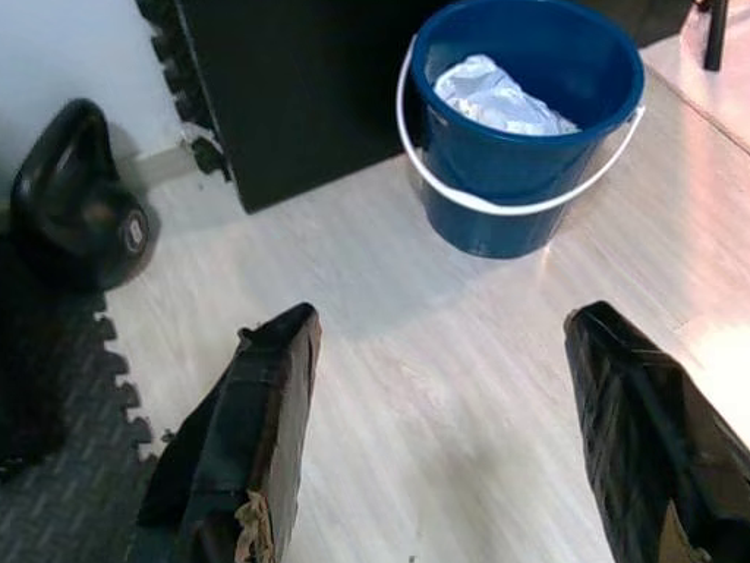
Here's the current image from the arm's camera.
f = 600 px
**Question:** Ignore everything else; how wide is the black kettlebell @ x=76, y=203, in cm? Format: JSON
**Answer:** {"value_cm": 15.4}

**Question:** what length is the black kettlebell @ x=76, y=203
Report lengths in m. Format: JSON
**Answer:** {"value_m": 0.221}

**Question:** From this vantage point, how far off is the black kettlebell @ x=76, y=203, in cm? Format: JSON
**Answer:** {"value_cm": 77.3}

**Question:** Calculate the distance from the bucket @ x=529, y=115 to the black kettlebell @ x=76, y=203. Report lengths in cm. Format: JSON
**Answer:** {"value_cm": 62.5}

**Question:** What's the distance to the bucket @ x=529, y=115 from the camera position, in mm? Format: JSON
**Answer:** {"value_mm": 858}

